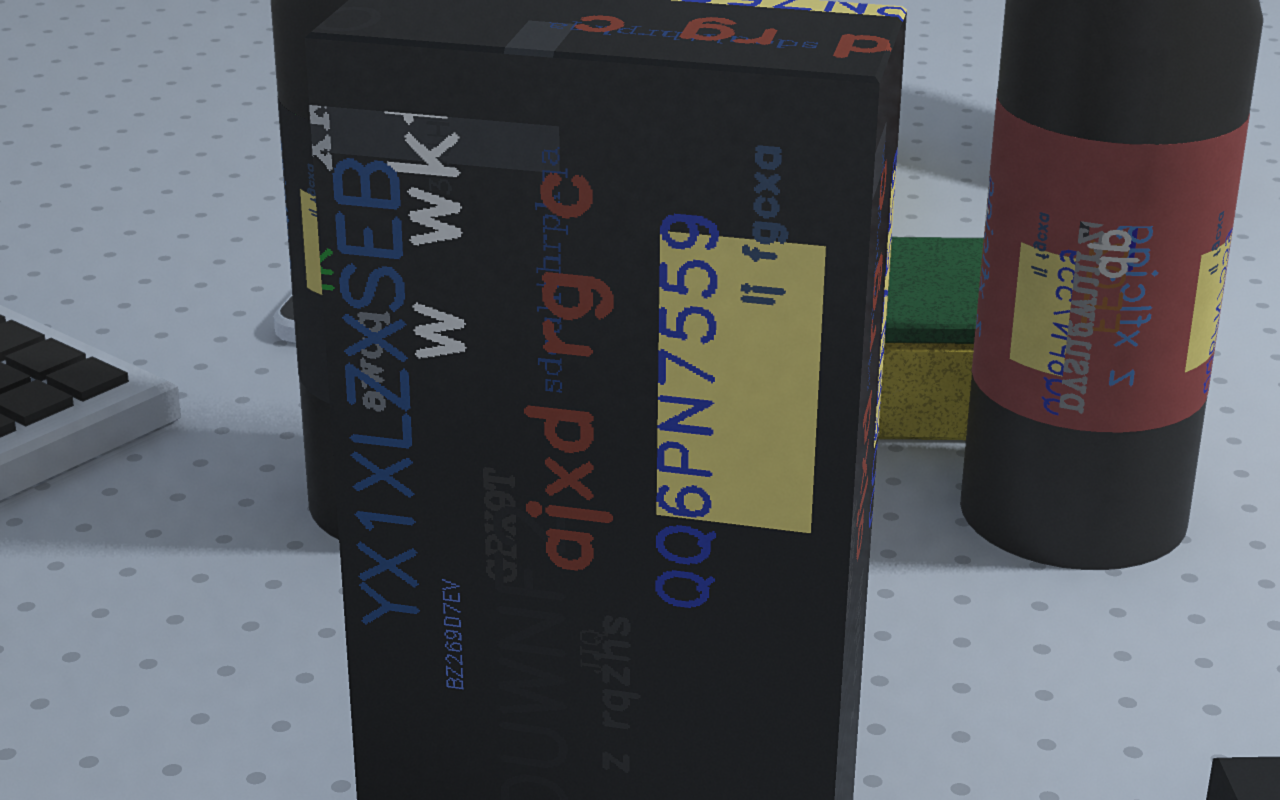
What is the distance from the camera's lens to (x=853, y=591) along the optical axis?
1.198 feet

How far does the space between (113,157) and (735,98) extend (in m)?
0.518

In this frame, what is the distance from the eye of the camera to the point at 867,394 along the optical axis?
0.350 meters

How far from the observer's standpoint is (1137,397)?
51.4 cm

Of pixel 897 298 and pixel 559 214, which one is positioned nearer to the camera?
pixel 559 214

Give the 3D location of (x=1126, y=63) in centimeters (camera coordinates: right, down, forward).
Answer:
(11.0, -7.6, 47.5)

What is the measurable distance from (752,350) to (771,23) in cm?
5.2

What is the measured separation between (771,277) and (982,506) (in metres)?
0.233

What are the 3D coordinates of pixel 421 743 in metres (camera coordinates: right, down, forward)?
(-0.040, 0.063, 0.388)

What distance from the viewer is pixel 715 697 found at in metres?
0.369

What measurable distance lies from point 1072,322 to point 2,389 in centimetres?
29.2

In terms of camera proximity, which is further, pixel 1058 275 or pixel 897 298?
pixel 897 298

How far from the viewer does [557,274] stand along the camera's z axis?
0.338m

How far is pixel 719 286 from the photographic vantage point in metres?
0.333

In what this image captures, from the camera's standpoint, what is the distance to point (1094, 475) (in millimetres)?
524

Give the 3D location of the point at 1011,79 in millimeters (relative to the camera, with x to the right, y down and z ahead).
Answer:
(88, -76, 499)

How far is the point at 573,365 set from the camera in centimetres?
34.5

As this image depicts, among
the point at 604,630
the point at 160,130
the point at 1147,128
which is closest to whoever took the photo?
the point at 604,630

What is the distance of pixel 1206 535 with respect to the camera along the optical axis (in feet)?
1.812

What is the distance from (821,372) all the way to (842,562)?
3.5cm

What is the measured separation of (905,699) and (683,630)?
137mm

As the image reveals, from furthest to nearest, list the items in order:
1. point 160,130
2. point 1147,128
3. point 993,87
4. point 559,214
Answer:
point 993,87, point 160,130, point 1147,128, point 559,214
